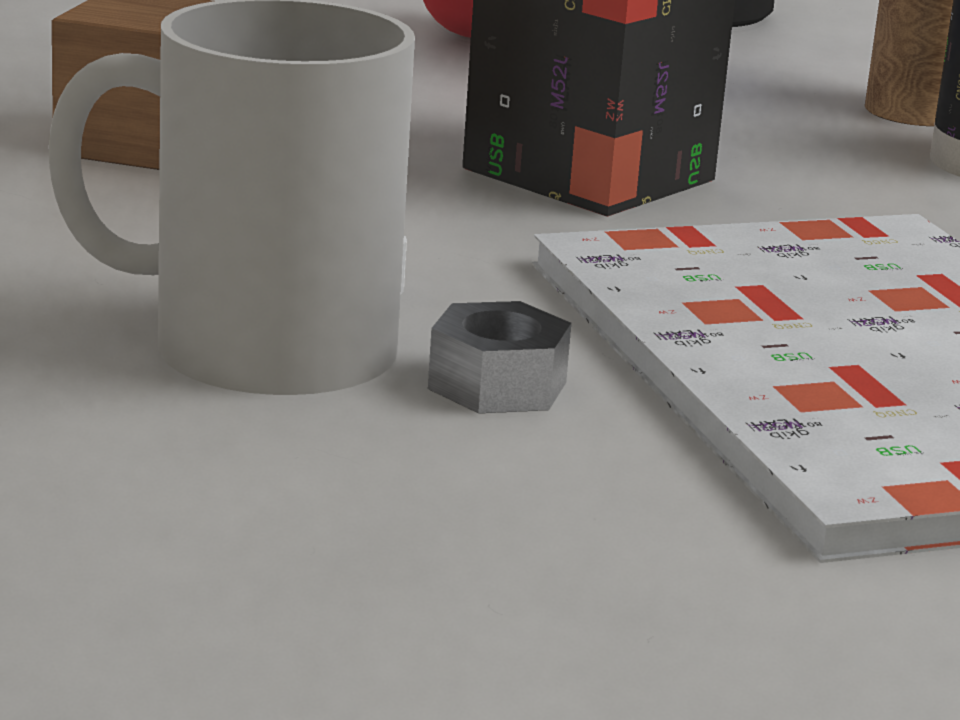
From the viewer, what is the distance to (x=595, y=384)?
68.8 cm

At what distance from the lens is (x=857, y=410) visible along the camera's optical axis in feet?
2.144

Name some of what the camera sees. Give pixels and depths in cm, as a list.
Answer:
- mug [264,190]: 63.9 cm

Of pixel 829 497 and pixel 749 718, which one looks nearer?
pixel 749 718

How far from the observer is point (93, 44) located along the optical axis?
32.98 inches

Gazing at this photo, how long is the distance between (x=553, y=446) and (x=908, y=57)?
39.6cm

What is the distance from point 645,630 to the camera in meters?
0.548

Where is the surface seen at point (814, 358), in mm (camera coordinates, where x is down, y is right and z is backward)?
(0, 104, -689)

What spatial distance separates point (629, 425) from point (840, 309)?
0.108m

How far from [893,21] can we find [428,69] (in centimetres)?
21.0

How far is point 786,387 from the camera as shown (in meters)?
0.666

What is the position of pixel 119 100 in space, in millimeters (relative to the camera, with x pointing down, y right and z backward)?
(-99, -138, -844)

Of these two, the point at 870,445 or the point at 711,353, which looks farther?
the point at 711,353

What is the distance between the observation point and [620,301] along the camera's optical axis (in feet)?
2.372

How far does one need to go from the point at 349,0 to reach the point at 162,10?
26.9cm

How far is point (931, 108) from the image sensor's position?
0.973 meters

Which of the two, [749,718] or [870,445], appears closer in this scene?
[749,718]

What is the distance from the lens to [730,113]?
0.975 m
